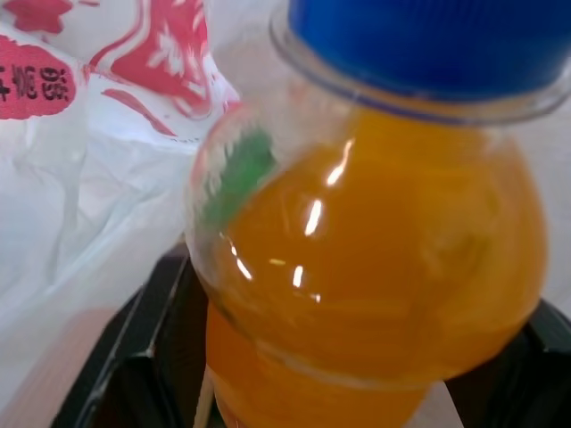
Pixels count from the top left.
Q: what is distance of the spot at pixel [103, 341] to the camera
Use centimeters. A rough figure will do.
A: Its depth is about 6 centimeters.
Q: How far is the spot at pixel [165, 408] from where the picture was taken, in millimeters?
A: Estimated at 62 millimeters.
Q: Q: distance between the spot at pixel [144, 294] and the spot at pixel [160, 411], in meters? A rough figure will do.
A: Straight line: 0.02 meters.
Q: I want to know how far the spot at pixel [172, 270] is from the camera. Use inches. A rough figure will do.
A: The depth is 3 inches.
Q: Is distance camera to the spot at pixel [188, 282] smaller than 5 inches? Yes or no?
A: yes
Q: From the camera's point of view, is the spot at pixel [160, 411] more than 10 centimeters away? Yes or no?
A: no
